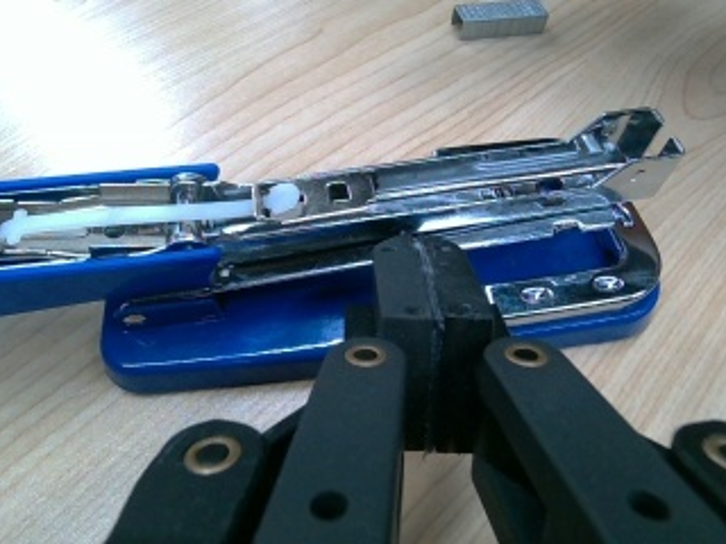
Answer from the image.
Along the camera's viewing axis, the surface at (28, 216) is 10 centimeters out.
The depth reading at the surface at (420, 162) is 11 centimeters.
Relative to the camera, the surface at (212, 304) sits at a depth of 11 centimeters.
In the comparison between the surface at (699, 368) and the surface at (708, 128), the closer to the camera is the surface at (699, 368).
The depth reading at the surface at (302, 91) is 17 centimeters.
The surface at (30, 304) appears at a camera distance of 10 centimeters.
